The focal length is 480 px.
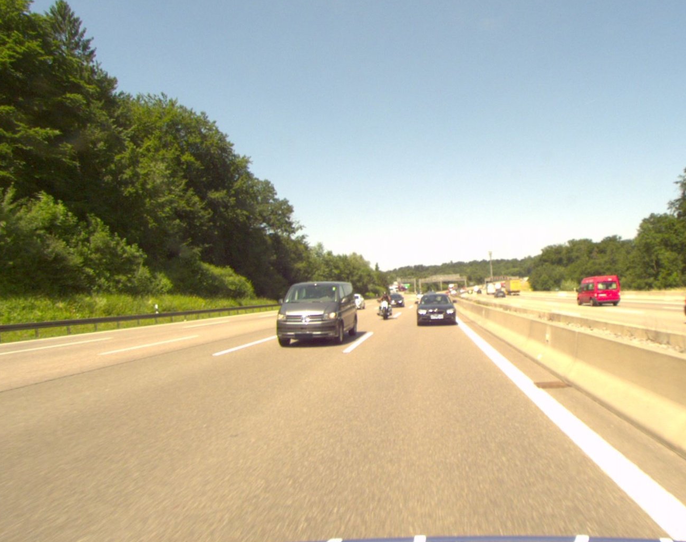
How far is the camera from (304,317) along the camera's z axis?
14.0 metres

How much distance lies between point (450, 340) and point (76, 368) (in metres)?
10.2

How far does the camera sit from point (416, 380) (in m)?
8.75

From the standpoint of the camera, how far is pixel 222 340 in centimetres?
1877

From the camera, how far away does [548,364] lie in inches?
329

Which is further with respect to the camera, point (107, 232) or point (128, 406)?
point (107, 232)

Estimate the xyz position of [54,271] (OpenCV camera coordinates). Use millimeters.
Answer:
(-17916, 183, 34430)

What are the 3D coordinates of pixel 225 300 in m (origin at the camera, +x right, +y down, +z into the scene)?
(-11.90, 3.29, 54.21)

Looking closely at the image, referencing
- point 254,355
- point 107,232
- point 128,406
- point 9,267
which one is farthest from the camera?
point 107,232

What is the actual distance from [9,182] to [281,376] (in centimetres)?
3451

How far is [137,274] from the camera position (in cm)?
4226

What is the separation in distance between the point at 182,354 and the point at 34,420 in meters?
7.37

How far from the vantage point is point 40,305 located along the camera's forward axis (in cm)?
3092

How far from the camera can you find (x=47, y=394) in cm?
961

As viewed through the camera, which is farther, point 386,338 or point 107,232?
point 107,232

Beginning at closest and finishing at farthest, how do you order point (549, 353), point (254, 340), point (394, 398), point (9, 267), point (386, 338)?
1. point (394, 398)
2. point (549, 353)
3. point (386, 338)
4. point (254, 340)
5. point (9, 267)

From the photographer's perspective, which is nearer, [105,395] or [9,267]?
[105,395]

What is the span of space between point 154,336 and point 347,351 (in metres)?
12.7

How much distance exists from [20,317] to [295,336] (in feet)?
69.2

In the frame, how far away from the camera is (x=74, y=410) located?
8060 mm

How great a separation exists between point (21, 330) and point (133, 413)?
63.9 ft

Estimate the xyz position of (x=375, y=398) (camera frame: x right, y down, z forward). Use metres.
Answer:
(0.57, 2.02, 7.46)

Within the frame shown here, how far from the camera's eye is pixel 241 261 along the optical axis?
7852 cm
